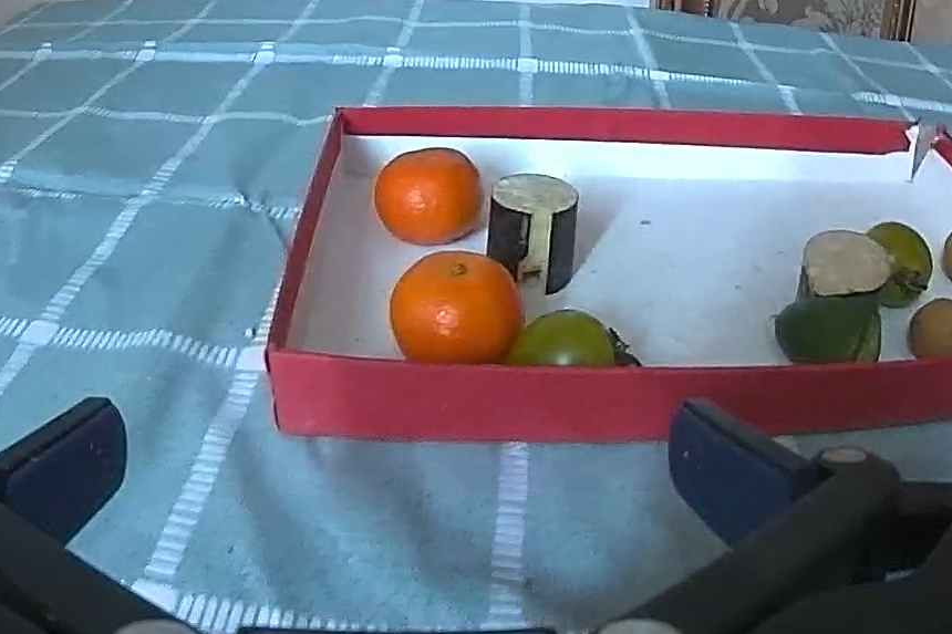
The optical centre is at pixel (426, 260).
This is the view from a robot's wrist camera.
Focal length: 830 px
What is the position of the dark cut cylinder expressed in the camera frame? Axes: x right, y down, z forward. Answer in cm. (4.8, 1.0, 29.5)
